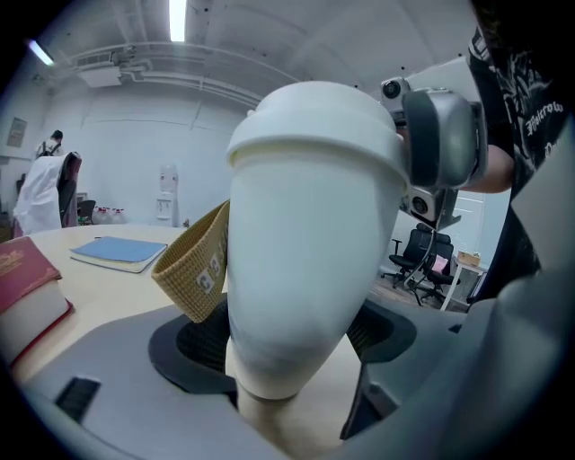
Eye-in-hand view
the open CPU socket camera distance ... Not visible.
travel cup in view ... True.
